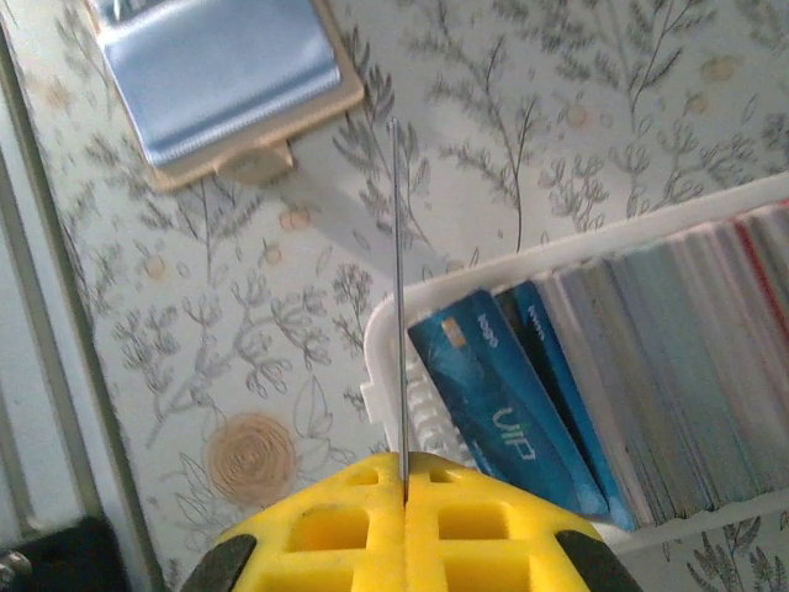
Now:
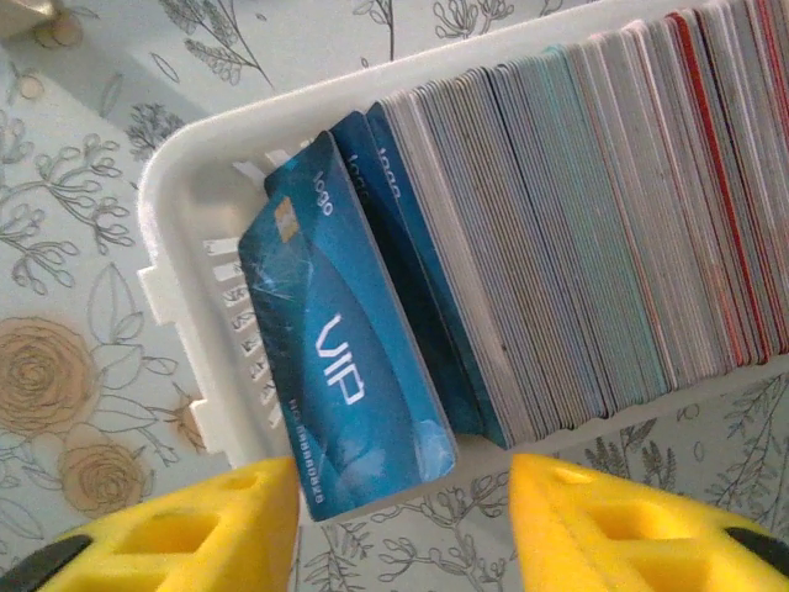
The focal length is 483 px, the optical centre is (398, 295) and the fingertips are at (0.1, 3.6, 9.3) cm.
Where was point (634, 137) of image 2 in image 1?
[714, 302]
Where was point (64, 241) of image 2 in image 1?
[283, 359]
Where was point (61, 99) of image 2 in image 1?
[291, 263]
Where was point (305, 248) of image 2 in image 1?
[474, 358]
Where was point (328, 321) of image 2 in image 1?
[501, 408]
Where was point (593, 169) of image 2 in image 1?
[687, 324]
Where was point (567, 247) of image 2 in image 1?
[671, 376]
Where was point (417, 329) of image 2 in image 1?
[566, 424]
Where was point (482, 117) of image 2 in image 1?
[605, 290]
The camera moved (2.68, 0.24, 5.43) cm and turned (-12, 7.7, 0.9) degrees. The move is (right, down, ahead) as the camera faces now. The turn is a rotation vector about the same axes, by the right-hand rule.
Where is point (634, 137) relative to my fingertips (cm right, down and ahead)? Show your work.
Match in image 1: (714, 302)
Lens distortion: small
Corrected for the turn = (714, 302) rotated by (12, -7.7, -0.9) degrees = (632, 199)
Disparity in y = 199 - 137 = 62 px
Pixels from centre = 199 - 295 = -96 px
Depth = (focal length * move down - pixels from centre * move ahead) / disparity = (483 * 0.24 - (-96) * 5.43) / 62 = (115.92 - (-521.28)) / 62 = 637.2 / 62 = 10.3 cm
Right of the camera = (x - centre x) * depth / focal length = (634 - 398) * 10.3 / 483 = 5.0 cm
Down from the camera = (y - centre y) * depth / focal length = (137 - 295) * 10.3 / 483 = -3.4 cm
From the fingertips = (right, down, depth) - fingertips = (5.0, -3.4, 10.3) - (0.1, 3.6, 9.3) = (4.9, -7.0, 1.0) cm
Would closing now pinch that exact spot? no
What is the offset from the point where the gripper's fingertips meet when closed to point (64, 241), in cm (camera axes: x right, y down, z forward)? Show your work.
Match in image 1: (283, 359)
Lens distortion: small
Corrected for the turn = (283, 359) rotated by (12, -7.7, -0.9) degrees = (213, 260)
Disparity in x = 213 - 64 = 149 px
Pixels from centre = 213 - 398 = -185 px
Depth = (focal length * move right - pixels from centre * move ahead) / disparity = (483 * 2.68 - (-185) * 5.43) / 149 = (1294.44 - (-1004.55)) / 149 = 2298.99 / 149 = 15.4 cm
Right of the camera ≈ -10.8 cm
Down from the camera ≈ -1.8 cm
From the fingertips = (right, down, depth) - fingertips = (-10.8, -1.8, 15.4) - (0.1, 3.6, 9.3) = (-10.9, -5.4, 6.1) cm
Would closing now pinch that exact spot? no
